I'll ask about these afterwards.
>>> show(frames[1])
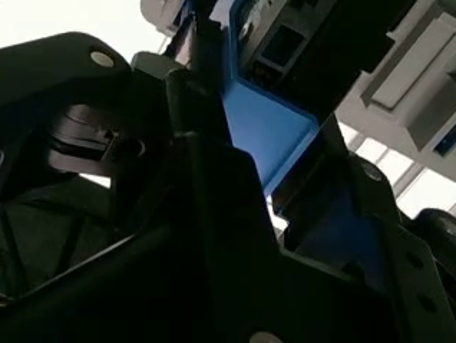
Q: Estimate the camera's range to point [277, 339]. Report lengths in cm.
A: 6.8 centimetres.
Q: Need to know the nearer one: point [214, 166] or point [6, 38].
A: Point [214, 166].
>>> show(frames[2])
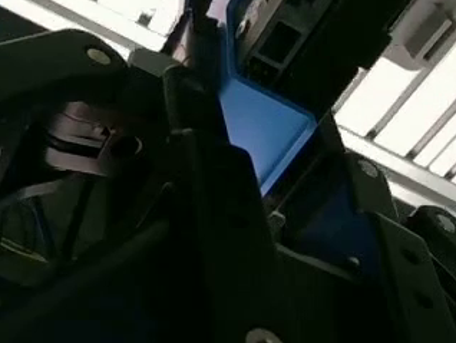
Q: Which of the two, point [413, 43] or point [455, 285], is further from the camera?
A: Point [413, 43].
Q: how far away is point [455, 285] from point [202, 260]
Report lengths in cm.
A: 5.9 centimetres.
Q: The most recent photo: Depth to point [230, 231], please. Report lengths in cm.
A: 7.9 centimetres.
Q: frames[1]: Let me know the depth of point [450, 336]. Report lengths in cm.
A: 8.4 centimetres.
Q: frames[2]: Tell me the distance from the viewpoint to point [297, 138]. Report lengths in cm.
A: 12.0 centimetres.
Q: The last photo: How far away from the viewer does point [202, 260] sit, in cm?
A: 7.3 centimetres.
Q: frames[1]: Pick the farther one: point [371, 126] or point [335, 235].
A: Point [371, 126].
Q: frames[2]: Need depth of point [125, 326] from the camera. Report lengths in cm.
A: 6.9 centimetres.
